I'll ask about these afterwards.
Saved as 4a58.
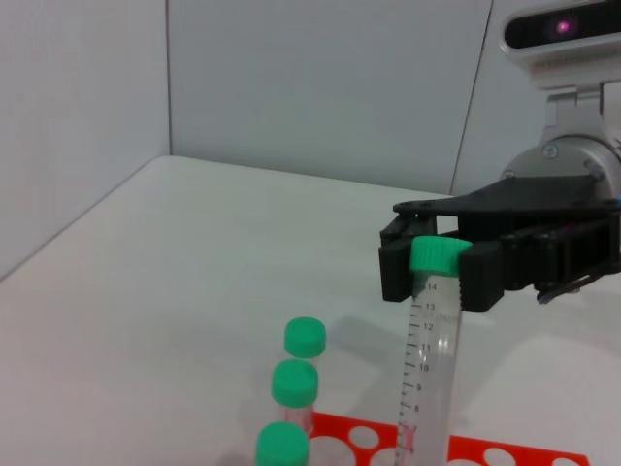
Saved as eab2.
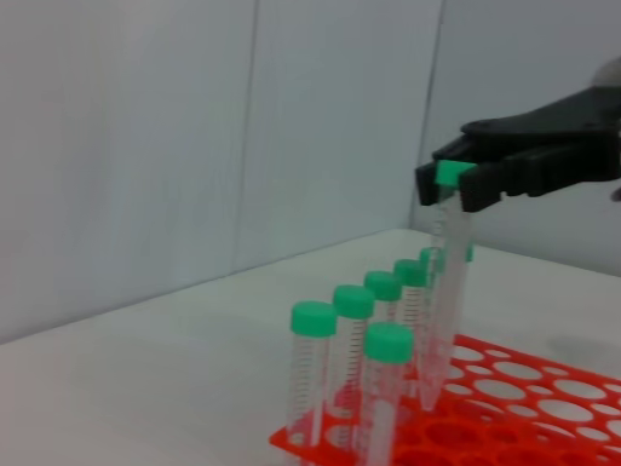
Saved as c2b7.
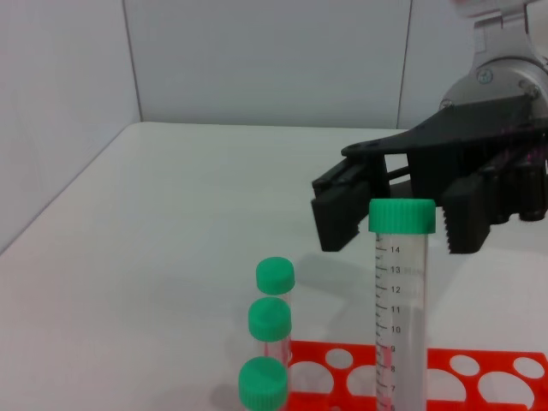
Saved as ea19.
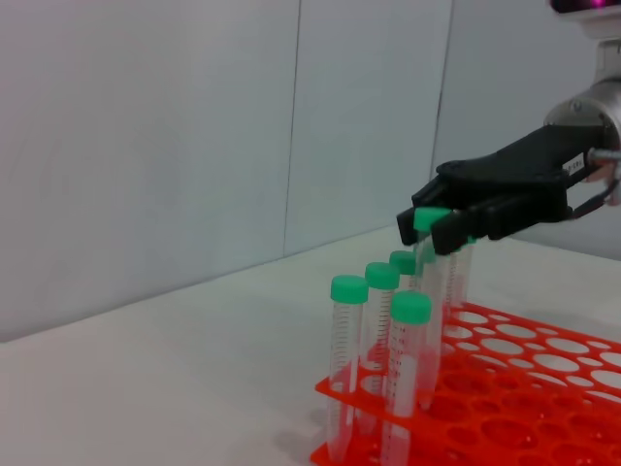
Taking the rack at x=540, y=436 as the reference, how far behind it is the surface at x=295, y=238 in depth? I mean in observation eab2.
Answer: I'd say 445 mm.
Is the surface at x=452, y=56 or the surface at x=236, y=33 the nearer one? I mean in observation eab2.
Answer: The surface at x=236, y=33.
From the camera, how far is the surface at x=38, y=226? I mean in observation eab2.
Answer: The camera is 549 mm from the surface at x=38, y=226.
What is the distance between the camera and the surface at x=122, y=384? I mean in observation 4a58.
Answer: Maybe 409 mm.
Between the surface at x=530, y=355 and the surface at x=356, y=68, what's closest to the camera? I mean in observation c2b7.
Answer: The surface at x=530, y=355 is in front.
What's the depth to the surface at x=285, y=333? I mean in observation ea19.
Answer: Its depth is about 538 mm.
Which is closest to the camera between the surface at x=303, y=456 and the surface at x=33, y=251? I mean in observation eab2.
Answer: The surface at x=303, y=456, I think.
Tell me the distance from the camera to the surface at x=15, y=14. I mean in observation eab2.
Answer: Depth: 493 mm.
